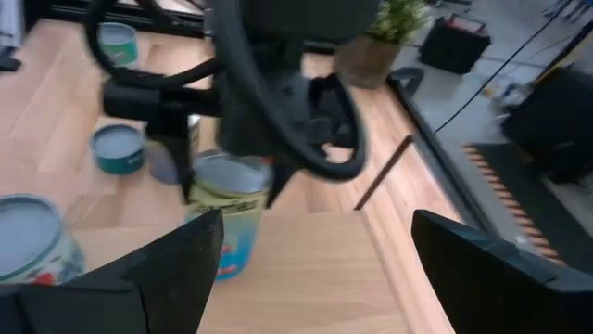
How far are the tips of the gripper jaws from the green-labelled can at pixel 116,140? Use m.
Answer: It's 0.381 metres.
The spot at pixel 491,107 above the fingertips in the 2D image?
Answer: Yes.
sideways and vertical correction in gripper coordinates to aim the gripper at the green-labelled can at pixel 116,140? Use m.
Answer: You'd move 0.246 metres to the left and 0.047 metres down.
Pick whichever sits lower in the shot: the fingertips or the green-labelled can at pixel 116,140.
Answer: In the shot, the fingertips appear lower than the green-labelled can at pixel 116,140.
